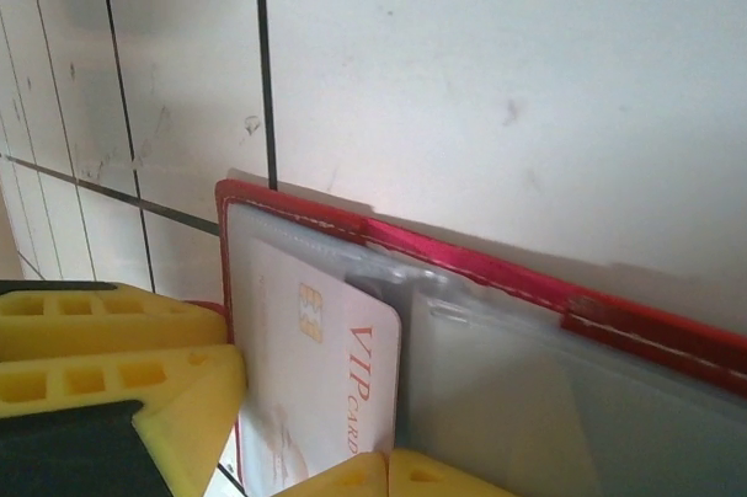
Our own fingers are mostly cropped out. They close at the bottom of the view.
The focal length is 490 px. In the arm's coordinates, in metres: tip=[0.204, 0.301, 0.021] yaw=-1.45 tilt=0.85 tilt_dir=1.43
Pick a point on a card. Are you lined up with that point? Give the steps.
Card: pixel (321, 369)
Spot straight below the gripper: (409, 466)
Gap right in the picture ≈ -0.024 m
Gap up in the picture ≈ 0.014 m
Picture right, in the arm's axes = (cos(yaw), sin(yaw)) = (cos(-1.45), sin(-1.45)) = (0.121, -0.993)
Picture up, in the arm's axes = (-sin(yaw), cos(yaw)) = (0.993, 0.121)
Move = gap right × picture right + gap up × picture up = -0.024 × (0.121, -0.993) + 0.014 × (0.993, 0.121) = (0.011, 0.026) m
New position = tip + move = (0.204, 0.301) + (0.011, 0.026) = (0.215, 0.327) m
Distance to move = √(0.011² + 0.026²) = 0.028 m
Lined up (within 0.02 m)? 0.028 ≥ 0.02, so no
